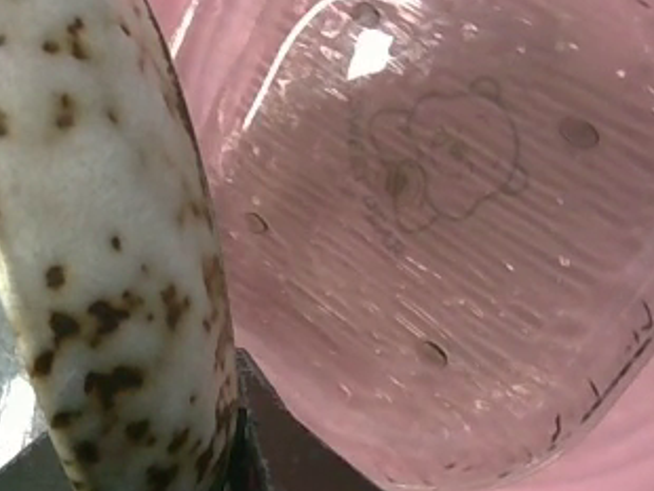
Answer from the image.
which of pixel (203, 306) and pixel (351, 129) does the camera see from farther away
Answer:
The farther one is pixel (351, 129).
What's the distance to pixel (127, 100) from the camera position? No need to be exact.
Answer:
I'd say 7 cm.
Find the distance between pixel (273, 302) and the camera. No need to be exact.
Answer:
24 cm or so.
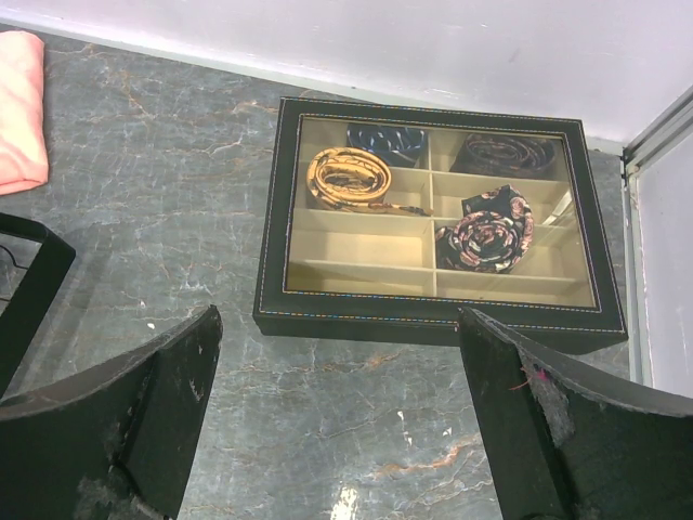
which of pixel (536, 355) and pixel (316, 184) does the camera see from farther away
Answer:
The farther one is pixel (316, 184).
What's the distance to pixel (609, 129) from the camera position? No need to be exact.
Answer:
I'd say 57 cm.
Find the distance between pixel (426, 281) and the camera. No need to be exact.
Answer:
40 cm or so.
